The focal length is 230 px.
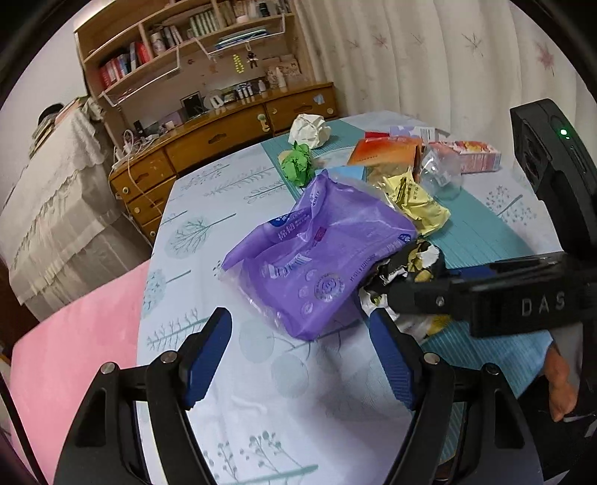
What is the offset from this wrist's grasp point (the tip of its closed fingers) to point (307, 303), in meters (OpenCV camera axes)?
(0.008, -0.002, 0.016)

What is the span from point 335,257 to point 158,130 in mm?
1382

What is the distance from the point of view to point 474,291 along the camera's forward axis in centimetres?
7.8

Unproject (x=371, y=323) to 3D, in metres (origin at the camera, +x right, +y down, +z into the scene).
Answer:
(0.038, 0.036, 0.110)

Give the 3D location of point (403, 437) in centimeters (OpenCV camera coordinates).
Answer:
(7.3, 12.5, 10.5)

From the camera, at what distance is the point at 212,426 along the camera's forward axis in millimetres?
136

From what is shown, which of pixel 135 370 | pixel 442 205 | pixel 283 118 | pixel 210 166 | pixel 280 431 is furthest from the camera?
pixel 283 118

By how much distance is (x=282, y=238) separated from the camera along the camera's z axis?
0.623ft

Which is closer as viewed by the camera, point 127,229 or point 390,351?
point 390,351

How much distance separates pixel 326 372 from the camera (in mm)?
155

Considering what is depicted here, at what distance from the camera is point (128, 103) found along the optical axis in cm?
87.5

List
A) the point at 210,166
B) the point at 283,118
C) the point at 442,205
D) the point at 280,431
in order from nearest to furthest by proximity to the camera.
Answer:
the point at 280,431
the point at 442,205
the point at 210,166
the point at 283,118

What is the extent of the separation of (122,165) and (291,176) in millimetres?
998

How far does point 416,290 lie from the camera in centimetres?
11.4

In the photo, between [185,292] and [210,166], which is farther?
[210,166]

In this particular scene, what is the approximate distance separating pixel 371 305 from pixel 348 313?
0.04 m

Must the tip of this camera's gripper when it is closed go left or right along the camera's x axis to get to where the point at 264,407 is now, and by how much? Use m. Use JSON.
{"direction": "left", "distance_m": 0.023}

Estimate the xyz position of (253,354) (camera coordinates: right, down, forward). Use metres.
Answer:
(-0.035, 0.085, 0.178)

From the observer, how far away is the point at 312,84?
83.9 cm

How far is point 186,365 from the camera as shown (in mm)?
68

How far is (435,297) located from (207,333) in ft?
0.36

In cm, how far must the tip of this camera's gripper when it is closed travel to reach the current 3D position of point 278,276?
4.7

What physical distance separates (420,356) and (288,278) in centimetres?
11.1

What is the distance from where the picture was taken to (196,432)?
133 millimetres

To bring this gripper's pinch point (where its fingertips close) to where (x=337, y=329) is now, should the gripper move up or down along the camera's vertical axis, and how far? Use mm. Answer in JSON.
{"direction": "down", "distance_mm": 28}

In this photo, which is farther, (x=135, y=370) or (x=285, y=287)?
(x=285, y=287)

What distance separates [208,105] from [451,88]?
1208 millimetres
